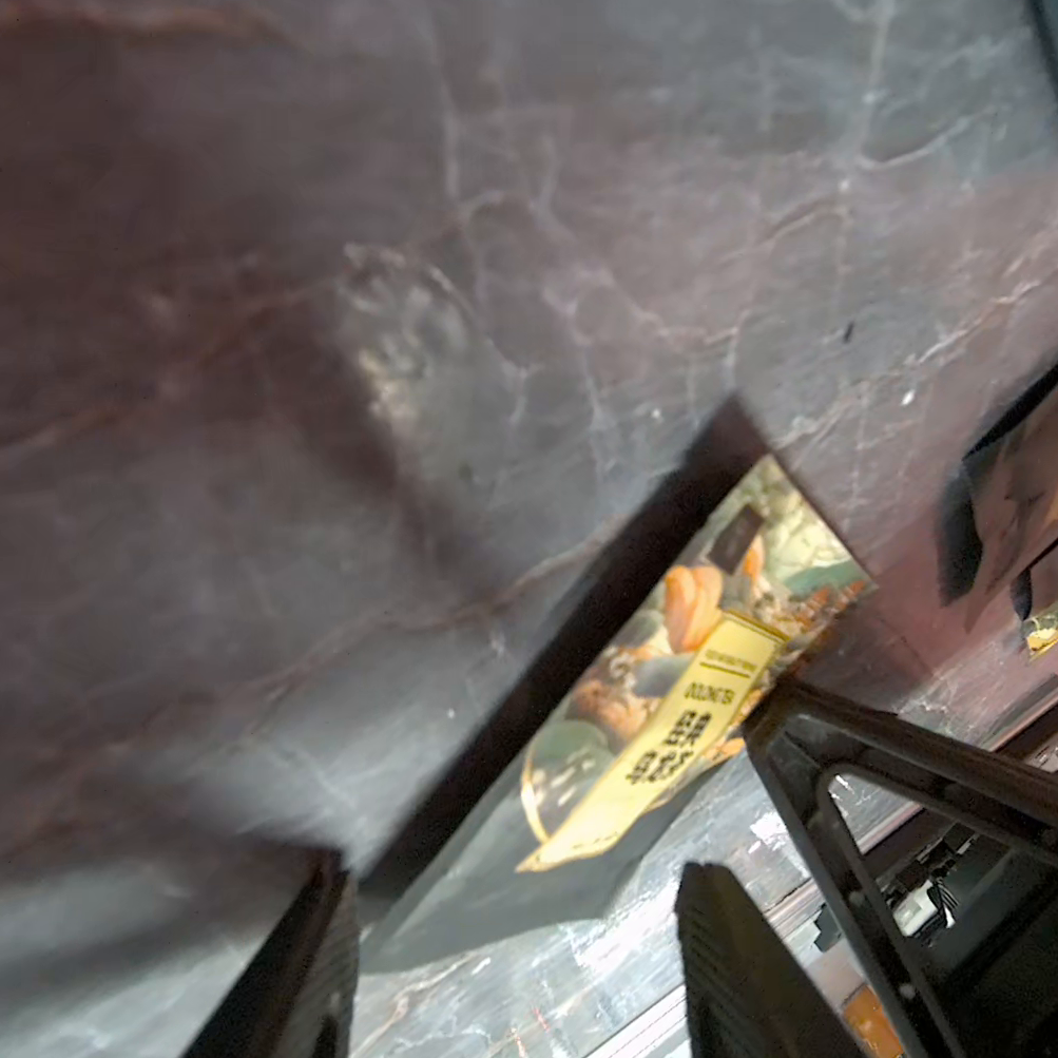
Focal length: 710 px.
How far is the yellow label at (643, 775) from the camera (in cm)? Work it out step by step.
True size ≈ 5.1 cm
Endpoints: (575, 859), (765, 627)
Apparent size = √((765 - 575)² + (859 - 627)²) = 300 px
Depth = focal length × true size / apparent size = 710 × 5.1 / 300 = 12.1 cm
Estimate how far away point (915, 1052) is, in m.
0.124
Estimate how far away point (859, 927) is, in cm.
13.1
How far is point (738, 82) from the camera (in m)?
0.061
